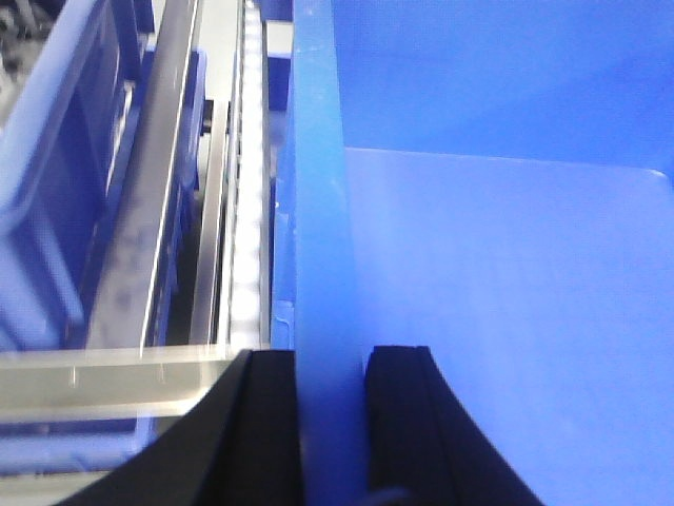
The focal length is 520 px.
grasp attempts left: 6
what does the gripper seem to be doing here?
reaching for or gripping a blue edge
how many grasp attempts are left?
there are 6 grasp attempts left.
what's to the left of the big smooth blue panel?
silvery metal rails or bars
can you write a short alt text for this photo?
a close-up from a gripper with black fingers at a smooth blue surface, with metal rails off to the left.
Give me the depth of the spot at pixel column 231, row 207. In centimetres, please. Roughly is fine. Number only.
45
What's farther from the viewpoint: the point at column 507, row 316 or the brushed steel rail at column 158, row 212?
brushed steel rail
